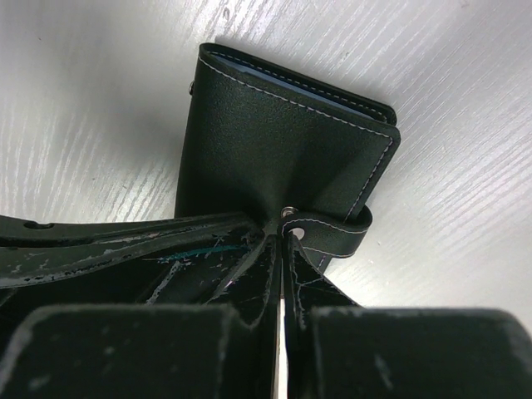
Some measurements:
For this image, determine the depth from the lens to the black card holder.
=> approximately 5.1 inches
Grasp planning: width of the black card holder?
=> approximately 3.0 inches
